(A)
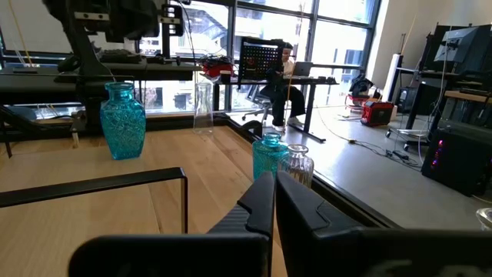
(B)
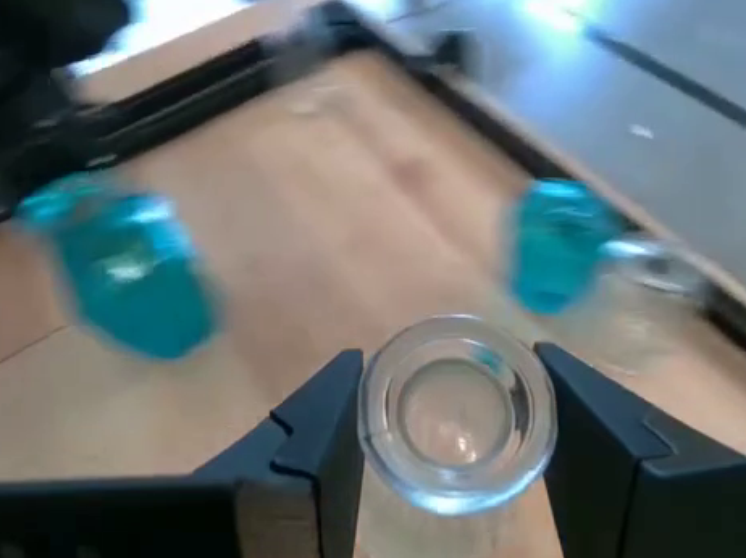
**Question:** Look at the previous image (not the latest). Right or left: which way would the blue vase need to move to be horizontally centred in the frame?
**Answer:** right

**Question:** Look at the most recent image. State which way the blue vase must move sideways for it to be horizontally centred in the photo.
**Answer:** right

